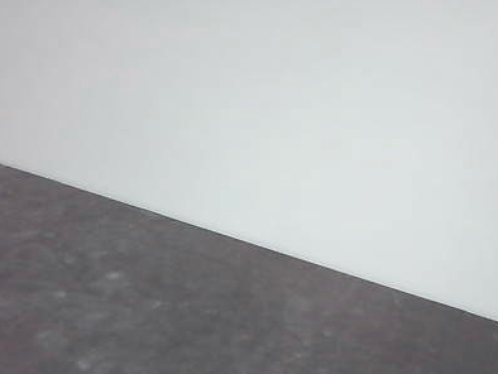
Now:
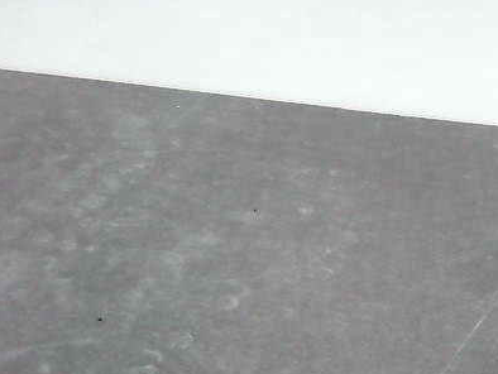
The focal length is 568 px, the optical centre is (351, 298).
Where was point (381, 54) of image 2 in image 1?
out of view
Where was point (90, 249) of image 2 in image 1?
out of view
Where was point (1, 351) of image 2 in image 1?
out of view
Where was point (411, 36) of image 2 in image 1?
out of view
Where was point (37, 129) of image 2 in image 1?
[229, 302]
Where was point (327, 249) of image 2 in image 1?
out of view
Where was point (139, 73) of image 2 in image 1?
[310, 253]
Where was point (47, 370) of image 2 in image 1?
out of view
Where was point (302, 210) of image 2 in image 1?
out of view
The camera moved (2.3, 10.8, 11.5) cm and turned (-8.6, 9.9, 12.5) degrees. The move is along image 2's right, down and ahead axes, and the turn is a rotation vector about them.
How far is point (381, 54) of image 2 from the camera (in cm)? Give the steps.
Same point in image 1: out of view, so can't triangulate
Depth by eye ≈ 65.5 cm
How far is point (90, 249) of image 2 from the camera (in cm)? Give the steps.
Same point in image 1: out of view, so can't triangulate
Depth by eye ≈ 37.9 cm
